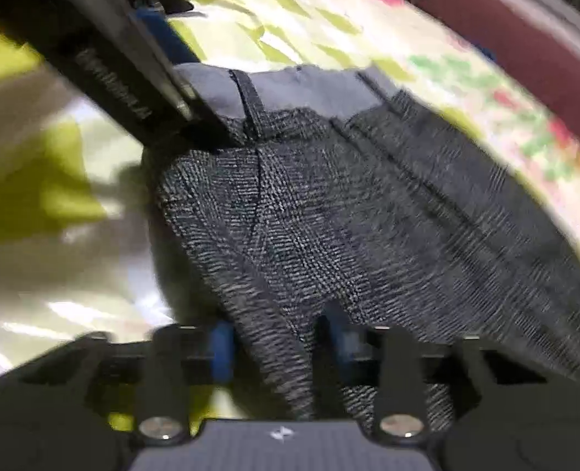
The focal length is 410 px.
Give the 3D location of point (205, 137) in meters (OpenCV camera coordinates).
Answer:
(-0.032, -0.038, 0.153)

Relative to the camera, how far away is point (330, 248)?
18.7cm

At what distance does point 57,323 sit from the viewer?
114 mm

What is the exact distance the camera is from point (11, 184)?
0.131 metres

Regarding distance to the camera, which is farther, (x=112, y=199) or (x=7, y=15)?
(x=112, y=199)

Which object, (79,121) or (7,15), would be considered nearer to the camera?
(7,15)

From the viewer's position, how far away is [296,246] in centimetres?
17.9

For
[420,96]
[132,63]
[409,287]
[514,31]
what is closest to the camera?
[132,63]

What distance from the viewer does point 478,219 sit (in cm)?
25.4

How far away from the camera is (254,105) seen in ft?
0.724

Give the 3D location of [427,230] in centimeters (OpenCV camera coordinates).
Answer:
(8.1, -0.2, 23.3)

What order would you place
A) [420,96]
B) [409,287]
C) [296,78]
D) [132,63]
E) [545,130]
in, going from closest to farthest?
[132,63], [409,287], [296,78], [420,96], [545,130]

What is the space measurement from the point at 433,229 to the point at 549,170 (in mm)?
400

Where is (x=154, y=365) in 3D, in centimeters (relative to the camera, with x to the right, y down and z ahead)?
(-2.7, 2.7, 7.7)

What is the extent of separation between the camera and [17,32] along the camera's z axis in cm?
7.9

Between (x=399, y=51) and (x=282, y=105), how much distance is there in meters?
0.393

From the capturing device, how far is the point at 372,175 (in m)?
0.240

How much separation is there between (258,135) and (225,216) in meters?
0.063

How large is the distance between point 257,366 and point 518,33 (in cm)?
217.2

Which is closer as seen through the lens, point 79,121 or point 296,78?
point 79,121

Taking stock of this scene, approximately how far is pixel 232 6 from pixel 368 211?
25.0 centimetres

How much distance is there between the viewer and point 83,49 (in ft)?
0.300

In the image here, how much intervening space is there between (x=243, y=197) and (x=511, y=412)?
0.143 meters
